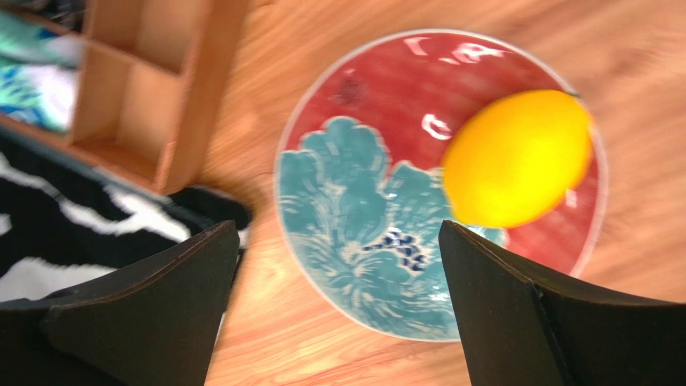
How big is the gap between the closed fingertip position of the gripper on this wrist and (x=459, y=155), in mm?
96

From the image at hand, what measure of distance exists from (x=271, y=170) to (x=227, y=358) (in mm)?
193

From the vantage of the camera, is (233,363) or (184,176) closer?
(184,176)

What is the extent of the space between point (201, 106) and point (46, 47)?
123 mm

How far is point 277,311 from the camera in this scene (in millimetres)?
311

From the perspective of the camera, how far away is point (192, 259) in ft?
0.347

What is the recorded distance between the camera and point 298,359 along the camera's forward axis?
12.41 inches

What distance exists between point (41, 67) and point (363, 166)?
0.244m

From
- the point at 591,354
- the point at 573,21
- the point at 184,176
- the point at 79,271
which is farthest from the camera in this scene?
the point at 79,271

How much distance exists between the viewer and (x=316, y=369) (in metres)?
0.312

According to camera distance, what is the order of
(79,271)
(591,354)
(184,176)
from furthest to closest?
1. (79,271)
2. (184,176)
3. (591,354)

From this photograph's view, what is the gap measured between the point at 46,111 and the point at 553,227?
0.389m

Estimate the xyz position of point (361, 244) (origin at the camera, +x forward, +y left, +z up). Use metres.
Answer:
(0.268, -0.018, -0.041)

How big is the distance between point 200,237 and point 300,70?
0.183 meters

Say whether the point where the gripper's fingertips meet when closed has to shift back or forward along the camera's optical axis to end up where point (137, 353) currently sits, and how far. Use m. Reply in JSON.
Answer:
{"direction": "back", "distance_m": 0.072}

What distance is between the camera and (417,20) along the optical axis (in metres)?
0.242

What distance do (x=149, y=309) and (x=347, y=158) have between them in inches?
7.48

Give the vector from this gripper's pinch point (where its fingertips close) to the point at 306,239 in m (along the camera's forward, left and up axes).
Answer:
(0.118, 0.024, -0.020)

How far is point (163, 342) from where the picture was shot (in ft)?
0.294

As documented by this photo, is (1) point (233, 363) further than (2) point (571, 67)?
Yes

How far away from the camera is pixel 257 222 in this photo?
0.982ft

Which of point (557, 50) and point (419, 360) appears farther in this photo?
point (419, 360)

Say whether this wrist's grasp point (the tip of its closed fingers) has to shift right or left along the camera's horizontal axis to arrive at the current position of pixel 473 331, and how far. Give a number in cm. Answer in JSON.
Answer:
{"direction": "right", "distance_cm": 4.5}

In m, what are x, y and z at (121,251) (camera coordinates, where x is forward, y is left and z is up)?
(0.309, 0.196, -0.054)

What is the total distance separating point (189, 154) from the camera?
27.3 centimetres

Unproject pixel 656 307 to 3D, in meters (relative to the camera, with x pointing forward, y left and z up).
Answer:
(0.047, -0.044, -0.016)

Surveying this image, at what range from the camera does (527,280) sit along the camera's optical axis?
0.271ft
